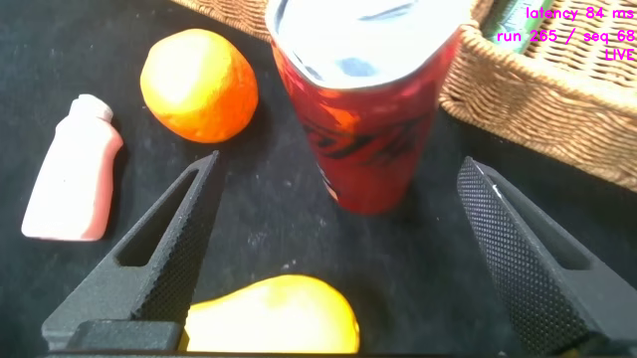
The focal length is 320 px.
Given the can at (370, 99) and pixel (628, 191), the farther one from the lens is pixel (628, 191).
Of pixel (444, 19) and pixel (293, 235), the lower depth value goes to pixel (444, 19).
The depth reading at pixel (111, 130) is 0.250 meters.
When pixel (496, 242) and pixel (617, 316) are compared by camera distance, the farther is pixel (496, 242).
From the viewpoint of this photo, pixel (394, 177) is 0.147 meters away.
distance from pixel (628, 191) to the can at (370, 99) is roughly 0.207 meters
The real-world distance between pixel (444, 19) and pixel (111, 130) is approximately 0.256 meters.
